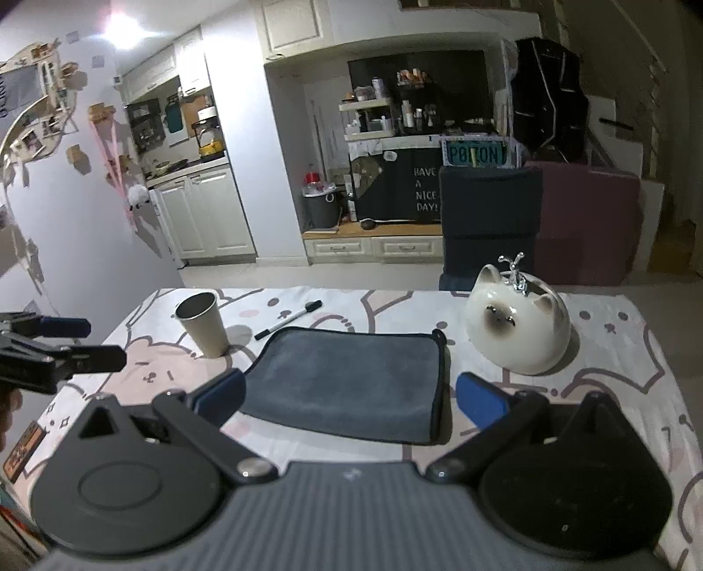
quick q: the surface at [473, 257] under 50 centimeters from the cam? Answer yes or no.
no

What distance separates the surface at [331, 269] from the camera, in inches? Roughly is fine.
I'd estimate 92 inches.

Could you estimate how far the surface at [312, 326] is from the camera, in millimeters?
595 millimeters, roughly.

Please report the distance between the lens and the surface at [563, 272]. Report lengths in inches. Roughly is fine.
Around 67 inches.

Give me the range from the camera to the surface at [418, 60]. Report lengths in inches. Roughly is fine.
Its depth is about 68 inches.

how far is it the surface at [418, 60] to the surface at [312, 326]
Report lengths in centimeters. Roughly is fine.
Approximately 207 centimeters.

